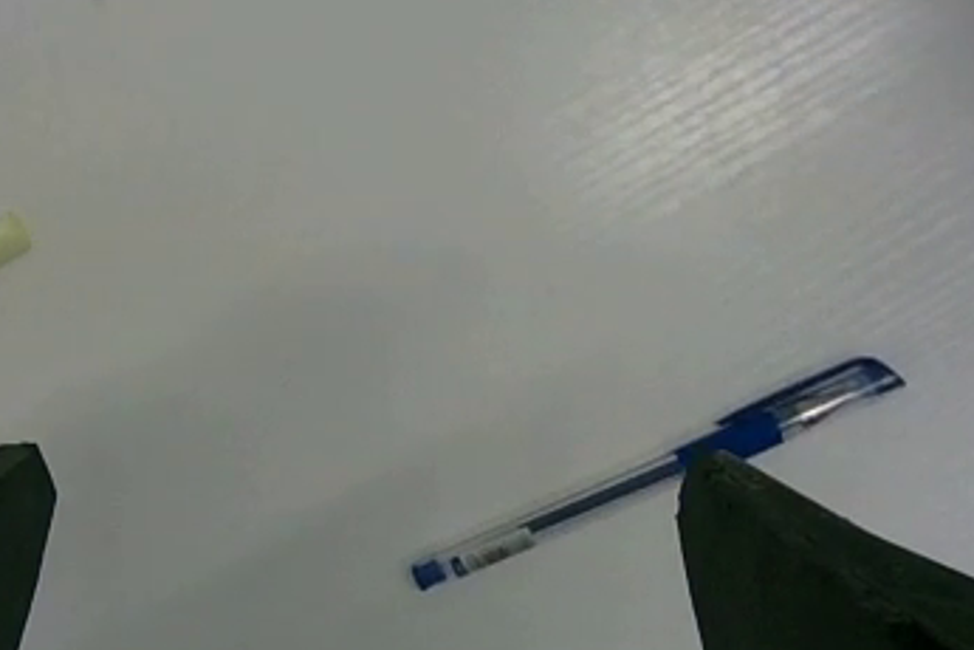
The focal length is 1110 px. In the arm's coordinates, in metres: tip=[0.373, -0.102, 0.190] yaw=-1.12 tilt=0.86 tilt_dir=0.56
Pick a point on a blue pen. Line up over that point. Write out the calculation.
Blue pen: pixel (817, 399)
Spot straight below the gripper: (450, 383)
Error right in the picture: about 0.103 m
Error up in the picture: about -0.004 m
Picture right, in the arm's axes = (cos(yaw), sin(yaw)) = (cos(-1.12), sin(-1.12)) = (0.436, -0.900)
Picture up, in the arm's axes = (-sin(yaw), cos(yaw)) = (0.900, 0.436)
Move = error right * picture right + error up * picture up = 0.103 * (0.436, -0.900) + (-0.004) * (0.900, 0.436) = (0.041, -0.094) m
Goal = tip + move = (0.373, -0.102) + (0.041, -0.094) = (0.414, -0.196) m
Length of the move = sqrt(0.041^2 + (-0.094)^2) = 0.103 m
Lined up already (within 0.02 m)? 0.103 >= 0.02, so no
